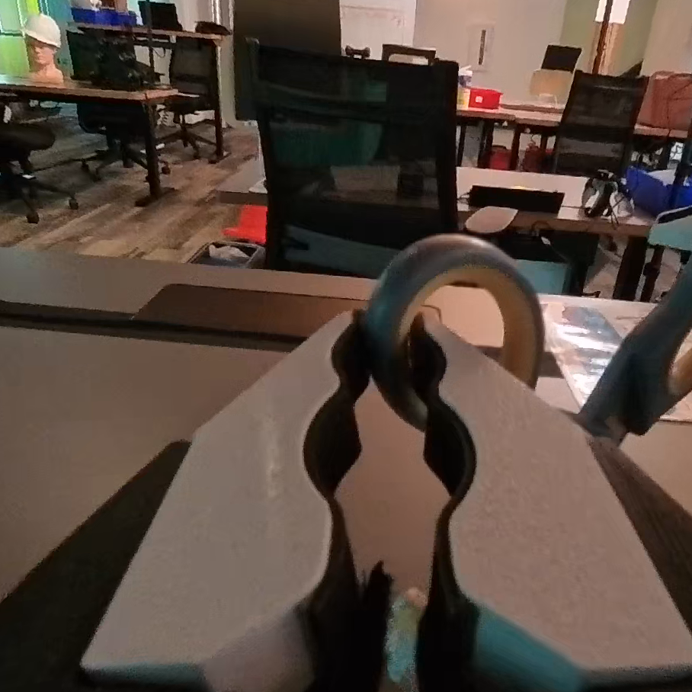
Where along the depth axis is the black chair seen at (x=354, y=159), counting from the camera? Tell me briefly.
The black chair seen at (x=354, y=159) sits 129.1 cm from the camera.
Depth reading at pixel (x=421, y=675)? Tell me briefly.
The depth of pixel (x=421, y=675) is 22.2 cm.
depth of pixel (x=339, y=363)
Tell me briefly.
Along the camera's viewing axis, pixel (x=339, y=363) is 11.5 cm out.
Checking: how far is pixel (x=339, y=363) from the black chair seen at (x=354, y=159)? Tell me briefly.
Measured in 3D, the distance from pixel (x=339, y=363) to the black chair seen at (x=354, y=159) is 123.7 cm.
